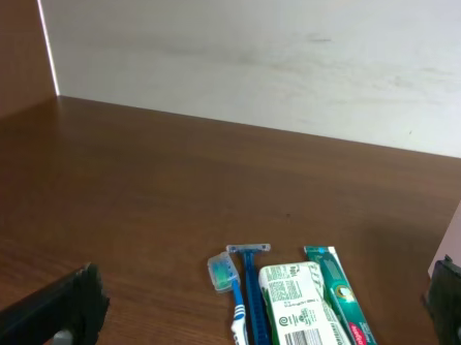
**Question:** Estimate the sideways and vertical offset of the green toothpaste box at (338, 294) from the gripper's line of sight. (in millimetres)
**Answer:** 62 millimetres to the right, 162 millimetres down

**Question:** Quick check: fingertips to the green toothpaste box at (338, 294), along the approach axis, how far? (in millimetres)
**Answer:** about 143 millimetres

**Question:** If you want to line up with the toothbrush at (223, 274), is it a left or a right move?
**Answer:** left

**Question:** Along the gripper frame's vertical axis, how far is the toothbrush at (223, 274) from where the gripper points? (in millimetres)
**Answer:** 159 millimetres down

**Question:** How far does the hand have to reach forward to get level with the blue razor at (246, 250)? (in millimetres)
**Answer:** about 201 millimetres

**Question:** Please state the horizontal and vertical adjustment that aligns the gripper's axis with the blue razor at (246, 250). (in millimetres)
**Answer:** 22 millimetres to the left, 162 millimetres down

